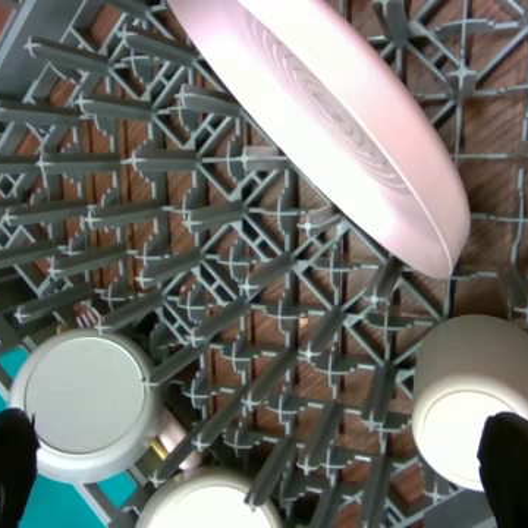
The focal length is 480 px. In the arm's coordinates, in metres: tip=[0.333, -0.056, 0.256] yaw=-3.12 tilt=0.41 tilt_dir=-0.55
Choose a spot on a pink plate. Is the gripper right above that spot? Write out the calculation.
Pink plate: pixel (335, 74)
Going straight down, the gripper lands at: (385, 239)
Gap right in the picture: about 0.001 m
Gap up in the picture: about 0.078 m
Picture right, in the arm's axes = (cos(yaw), sin(yaw)) = (cos(-3.12), sin(-3.12)) = (-1.000, -0.022)
Picture up, in the arm's axes = (-sin(yaw), cos(yaw)) = (0.022, -1.000)
Move = gap right * picture right + gap up * picture up = 0.001 * (-1.000, -0.022) + 0.078 * (0.022, -1.000) = (0.001, -0.078) m
Target = tip + move = (0.333, -0.056) + (0.001, -0.078) = (0.334, -0.134) m
Distance to move = sqrt(0.001^2 + (-0.078)^2) = 0.078 m
Lined up (within 0.02 m)? 0.078 >= 0.02, so no
